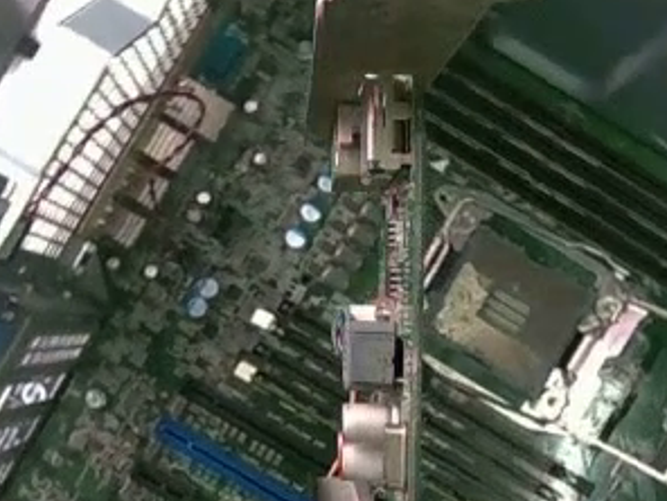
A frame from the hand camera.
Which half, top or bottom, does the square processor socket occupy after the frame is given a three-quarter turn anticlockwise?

Bottom.

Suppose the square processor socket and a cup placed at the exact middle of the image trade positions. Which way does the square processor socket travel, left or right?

Left.

